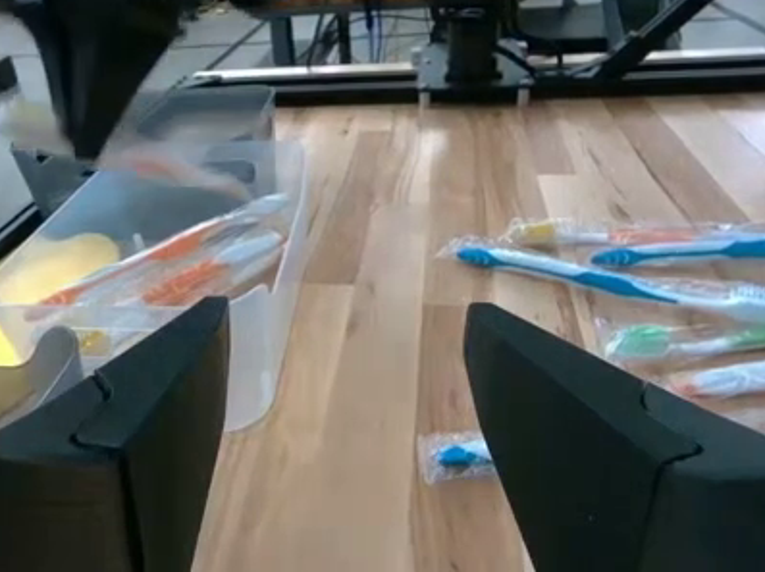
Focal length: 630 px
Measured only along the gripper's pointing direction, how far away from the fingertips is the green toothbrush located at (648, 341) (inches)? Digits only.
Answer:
7.2
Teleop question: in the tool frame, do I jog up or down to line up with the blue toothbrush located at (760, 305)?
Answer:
down
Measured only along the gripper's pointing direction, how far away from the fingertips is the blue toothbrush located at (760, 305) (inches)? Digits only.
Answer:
7.7
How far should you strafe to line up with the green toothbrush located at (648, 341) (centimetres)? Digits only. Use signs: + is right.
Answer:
17.0
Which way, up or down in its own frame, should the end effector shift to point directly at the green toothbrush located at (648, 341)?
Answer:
down
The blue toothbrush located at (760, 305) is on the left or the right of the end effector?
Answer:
right
